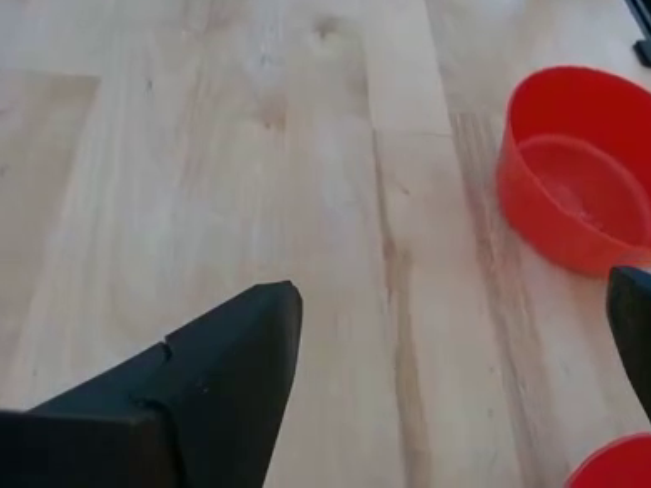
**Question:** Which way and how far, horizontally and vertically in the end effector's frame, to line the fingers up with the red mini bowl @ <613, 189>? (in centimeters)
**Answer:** 11.2 centimeters right, 4.9 centimeters down

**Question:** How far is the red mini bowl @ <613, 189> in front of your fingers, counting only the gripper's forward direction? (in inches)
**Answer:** 7.8 inches

